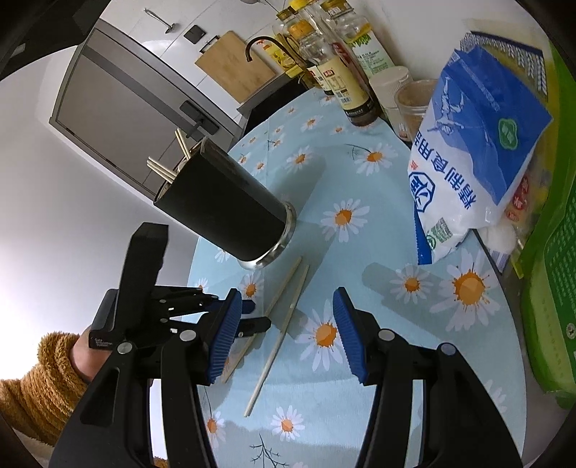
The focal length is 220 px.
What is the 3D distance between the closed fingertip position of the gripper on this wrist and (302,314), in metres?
0.10

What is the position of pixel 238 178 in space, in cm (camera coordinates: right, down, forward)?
(-5.5, -7.0, 24.7)

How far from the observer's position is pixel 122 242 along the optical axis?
4.034ft

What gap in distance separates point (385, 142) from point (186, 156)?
0.904 ft

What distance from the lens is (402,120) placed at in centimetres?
20.5

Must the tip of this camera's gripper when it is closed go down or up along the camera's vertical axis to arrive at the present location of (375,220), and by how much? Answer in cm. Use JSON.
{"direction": "up", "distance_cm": 5.6}

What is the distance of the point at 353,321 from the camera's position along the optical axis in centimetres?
8.9

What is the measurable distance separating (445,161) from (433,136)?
0.02 m

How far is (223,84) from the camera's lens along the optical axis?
0.91 meters

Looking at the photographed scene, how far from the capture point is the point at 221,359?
80mm

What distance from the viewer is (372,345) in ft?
0.24

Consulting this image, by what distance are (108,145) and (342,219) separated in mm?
1684

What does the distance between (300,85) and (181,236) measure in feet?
4.72

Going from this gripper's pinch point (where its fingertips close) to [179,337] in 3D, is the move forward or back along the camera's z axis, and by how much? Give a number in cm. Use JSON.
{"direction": "back", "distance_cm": 5.6}

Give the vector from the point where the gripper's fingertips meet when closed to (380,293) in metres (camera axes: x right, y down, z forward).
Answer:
(0.083, 0.012, 0.050)

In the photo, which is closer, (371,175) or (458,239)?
(458,239)

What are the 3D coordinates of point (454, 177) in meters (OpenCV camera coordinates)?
(0.132, -0.048, 0.131)

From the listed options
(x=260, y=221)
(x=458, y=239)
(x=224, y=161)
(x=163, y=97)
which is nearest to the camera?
(x=458, y=239)

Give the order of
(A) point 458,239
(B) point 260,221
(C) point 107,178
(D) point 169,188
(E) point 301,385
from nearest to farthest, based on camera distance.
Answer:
(A) point 458,239, (E) point 301,385, (D) point 169,188, (B) point 260,221, (C) point 107,178

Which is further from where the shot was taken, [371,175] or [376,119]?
[376,119]

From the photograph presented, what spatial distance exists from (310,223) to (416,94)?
0.20 metres

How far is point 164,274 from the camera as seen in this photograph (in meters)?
1.43

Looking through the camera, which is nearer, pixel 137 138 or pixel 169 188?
pixel 169 188

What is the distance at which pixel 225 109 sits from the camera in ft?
3.48

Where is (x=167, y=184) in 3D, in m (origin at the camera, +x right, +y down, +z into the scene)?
(-0.165, -0.077, 0.270)

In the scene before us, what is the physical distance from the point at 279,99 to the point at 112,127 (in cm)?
113.3

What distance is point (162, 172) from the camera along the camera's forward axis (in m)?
0.27
